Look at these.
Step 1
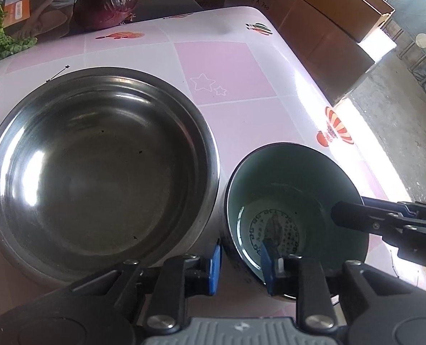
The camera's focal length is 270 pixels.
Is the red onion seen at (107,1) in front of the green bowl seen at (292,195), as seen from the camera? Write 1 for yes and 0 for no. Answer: 0
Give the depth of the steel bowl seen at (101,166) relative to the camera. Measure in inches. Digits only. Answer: 8.1
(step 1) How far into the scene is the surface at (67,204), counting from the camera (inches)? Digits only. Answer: 7.3
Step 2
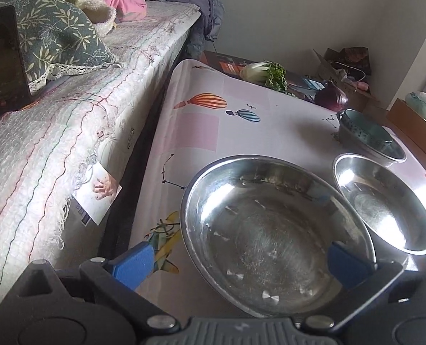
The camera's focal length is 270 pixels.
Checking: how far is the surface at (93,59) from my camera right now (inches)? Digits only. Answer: 13.5
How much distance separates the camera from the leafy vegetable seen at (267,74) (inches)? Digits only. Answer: 26.9
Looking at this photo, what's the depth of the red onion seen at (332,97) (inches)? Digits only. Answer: 28.2
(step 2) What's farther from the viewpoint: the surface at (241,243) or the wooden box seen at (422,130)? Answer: wooden box seen at (422,130)
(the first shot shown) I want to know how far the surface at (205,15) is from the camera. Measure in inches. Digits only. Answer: 15.1
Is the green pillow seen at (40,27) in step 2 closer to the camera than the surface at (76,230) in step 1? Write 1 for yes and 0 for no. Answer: 0
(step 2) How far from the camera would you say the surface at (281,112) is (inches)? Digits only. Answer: 20.7
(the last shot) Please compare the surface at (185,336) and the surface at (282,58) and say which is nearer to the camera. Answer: surface at (185,336)
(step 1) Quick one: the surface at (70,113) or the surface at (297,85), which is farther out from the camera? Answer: surface at (297,85)
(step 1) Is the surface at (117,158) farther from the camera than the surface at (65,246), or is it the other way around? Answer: surface at (117,158)
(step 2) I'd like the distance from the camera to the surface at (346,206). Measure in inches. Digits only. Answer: 11.1
